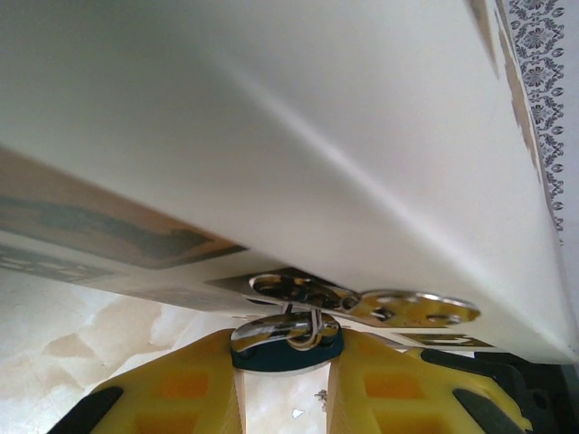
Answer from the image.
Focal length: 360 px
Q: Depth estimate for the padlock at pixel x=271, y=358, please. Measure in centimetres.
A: Roughly 8.2 centimetres.
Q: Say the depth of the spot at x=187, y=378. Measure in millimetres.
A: 71 millimetres from the camera.
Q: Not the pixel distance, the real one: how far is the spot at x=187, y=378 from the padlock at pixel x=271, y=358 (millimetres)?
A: Roughly 20 millimetres in a straight line.
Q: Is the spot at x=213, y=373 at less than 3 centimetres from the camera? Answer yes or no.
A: No
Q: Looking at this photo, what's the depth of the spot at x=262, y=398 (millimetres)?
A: About 188 millimetres.
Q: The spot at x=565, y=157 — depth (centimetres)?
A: Roughly 55.0 centimetres from the viewpoint.
